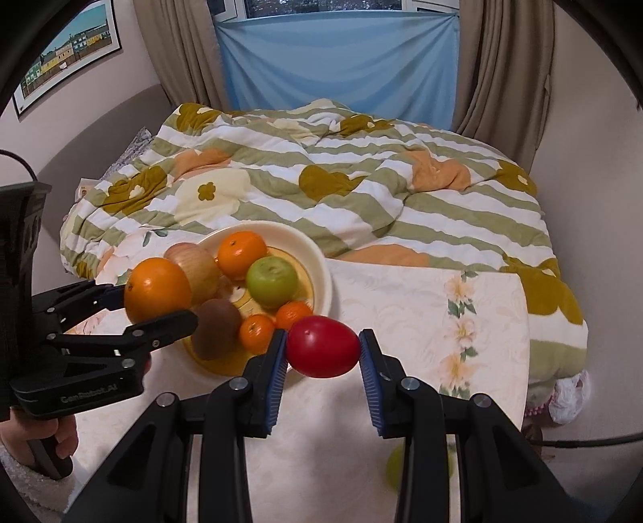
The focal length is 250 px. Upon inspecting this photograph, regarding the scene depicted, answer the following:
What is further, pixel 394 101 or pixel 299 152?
pixel 394 101

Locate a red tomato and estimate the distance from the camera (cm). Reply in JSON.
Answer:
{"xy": [322, 346], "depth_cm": 10.4}

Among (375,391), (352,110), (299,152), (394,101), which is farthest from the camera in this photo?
(352,110)

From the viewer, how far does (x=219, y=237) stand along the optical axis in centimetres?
29.0

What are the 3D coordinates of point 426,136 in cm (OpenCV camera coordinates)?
(41.8, -55.1, 81.1)

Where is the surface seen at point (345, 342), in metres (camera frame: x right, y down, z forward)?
(0.011, 0.031, 0.108)

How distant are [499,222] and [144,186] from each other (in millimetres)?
1253

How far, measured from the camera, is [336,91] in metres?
1.076

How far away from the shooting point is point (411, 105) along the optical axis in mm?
1023

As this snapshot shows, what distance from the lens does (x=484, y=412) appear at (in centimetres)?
5.7

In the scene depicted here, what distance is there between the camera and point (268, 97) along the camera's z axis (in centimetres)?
118.5

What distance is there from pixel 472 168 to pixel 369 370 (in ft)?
2.691

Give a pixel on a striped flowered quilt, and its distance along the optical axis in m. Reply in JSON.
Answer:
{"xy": [362, 193], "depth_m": 0.537}

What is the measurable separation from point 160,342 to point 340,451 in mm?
168

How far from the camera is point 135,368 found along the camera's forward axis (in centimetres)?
8.2

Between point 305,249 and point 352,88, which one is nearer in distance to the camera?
point 305,249

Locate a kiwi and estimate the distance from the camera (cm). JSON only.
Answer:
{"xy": [215, 328], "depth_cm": 20.3}

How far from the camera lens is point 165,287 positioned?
141 mm

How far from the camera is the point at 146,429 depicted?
0.162 feet

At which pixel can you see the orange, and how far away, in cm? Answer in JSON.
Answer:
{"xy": [157, 296], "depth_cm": 13.6}

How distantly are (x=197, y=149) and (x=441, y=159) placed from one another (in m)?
0.885
